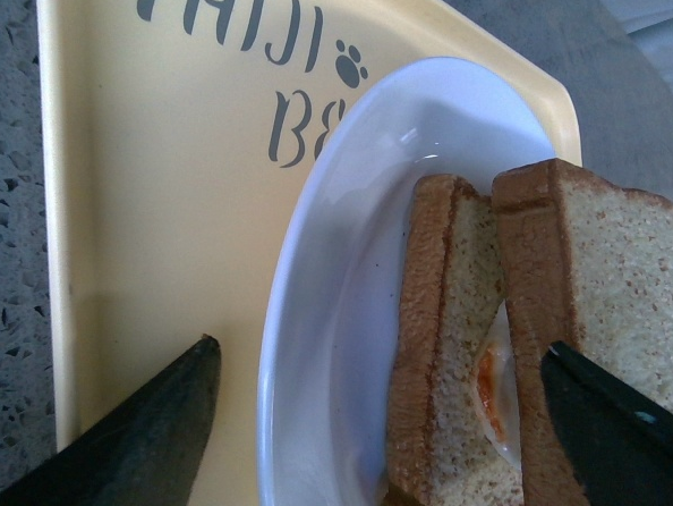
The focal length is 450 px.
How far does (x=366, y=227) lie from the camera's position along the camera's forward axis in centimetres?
13.2

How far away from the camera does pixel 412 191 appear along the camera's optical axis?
153mm

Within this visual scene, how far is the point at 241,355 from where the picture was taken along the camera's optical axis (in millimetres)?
119

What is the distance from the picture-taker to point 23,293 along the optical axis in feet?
0.29

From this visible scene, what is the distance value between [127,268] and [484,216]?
112 mm

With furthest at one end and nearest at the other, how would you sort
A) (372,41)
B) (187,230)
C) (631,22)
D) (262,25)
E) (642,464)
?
1. (631,22)
2. (372,41)
3. (262,25)
4. (187,230)
5. (642,464)

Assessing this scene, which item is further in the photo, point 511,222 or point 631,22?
point 631,22

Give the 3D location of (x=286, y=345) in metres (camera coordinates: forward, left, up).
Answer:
(0.089, 0.010, -0.018)

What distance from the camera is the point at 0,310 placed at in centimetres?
8.6

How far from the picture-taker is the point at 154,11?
0.11 meters

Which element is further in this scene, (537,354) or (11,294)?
(537,354)

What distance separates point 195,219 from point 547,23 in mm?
312

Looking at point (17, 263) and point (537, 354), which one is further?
point (537, 354)

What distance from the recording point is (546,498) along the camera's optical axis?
114mm

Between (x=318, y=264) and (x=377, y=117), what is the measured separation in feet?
0.14

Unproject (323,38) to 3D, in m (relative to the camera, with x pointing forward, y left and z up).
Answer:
(0.151, 0.004, 0.072)

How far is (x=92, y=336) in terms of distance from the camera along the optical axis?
0.303 ft

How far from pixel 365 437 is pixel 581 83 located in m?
0.35

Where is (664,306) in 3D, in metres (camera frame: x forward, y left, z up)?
(0.145, -0.106, -0.017)

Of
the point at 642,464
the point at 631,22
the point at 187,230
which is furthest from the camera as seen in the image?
the point at 631,22

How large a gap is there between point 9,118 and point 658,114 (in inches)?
27.11

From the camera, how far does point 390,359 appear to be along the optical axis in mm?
152
